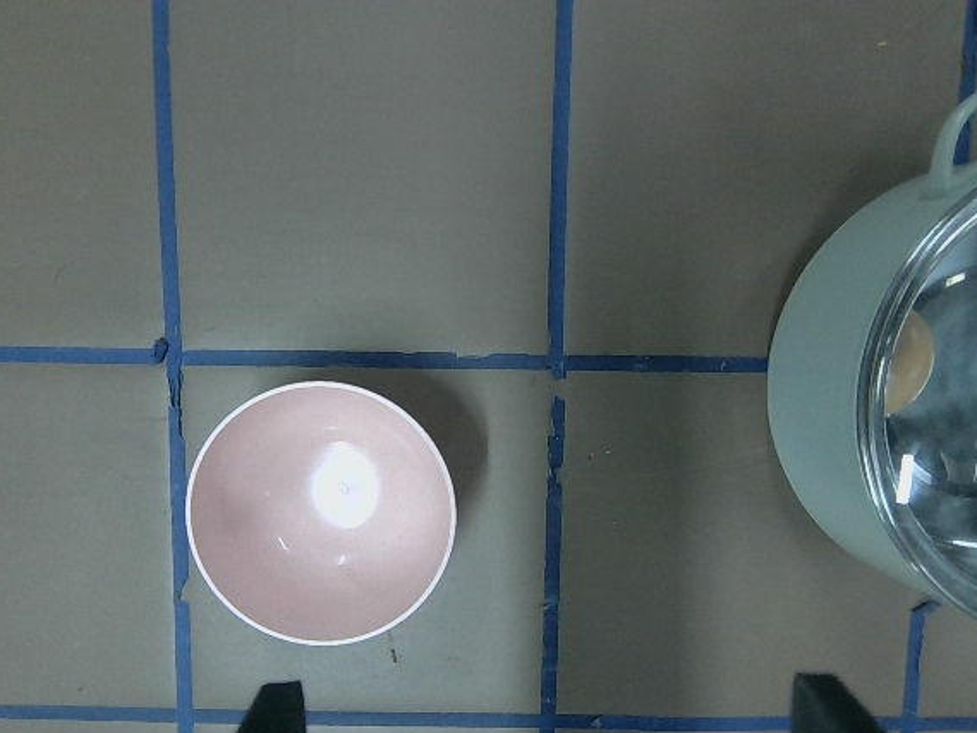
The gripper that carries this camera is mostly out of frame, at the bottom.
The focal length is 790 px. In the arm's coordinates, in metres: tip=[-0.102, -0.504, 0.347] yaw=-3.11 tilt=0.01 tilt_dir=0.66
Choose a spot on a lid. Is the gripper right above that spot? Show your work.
Lid: pixel (943, 369)
Where the gripper would land: (506, 442)
Gap right in the picture ≈ 0.249 m
Gap up in the picture ≈ 0.046 m
Picture right, in the arm's axes = (cos(yaw), sin(yaw)) = (cos(-3.11), sin(-3.11)) = (-1.000, -0.032)
Picture up, in the arm's axes = (-sin(yaw), cos(yaw)) = (0.032, -1.000)
Move = gap right * picture right + gap up * picture up = 0.249 * (-1.000, -0.032) + 0.046 * (0.032, -1.000) = (-0.248, -0.054) m
Goal = tip + move = (-0.102, -0.504) + (-0.248, -0.054) = (-0.350, -0.558) m
Distance to move = sqrt((-0.248)^2 + (-0.054)^2) = 0.254 m
Lined up (within 0.02 m)? 0.254 >= 0.02, so no
